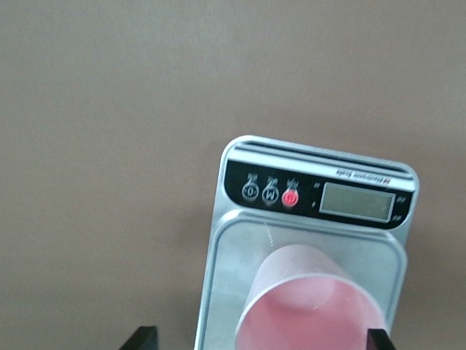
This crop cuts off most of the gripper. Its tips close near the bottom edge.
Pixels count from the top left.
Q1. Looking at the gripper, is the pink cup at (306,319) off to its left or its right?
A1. Right

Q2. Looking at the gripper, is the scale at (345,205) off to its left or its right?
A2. Right

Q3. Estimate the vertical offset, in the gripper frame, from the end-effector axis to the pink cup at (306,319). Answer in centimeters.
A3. Down by 3.4 cm

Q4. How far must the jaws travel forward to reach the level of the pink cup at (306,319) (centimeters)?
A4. Approx. 9.8 cm

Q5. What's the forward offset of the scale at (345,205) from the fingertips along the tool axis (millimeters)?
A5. Approx. 106 mm

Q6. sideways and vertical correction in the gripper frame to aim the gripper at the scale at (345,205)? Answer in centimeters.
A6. Right by 5.4 cm, then up by 5.0 cm

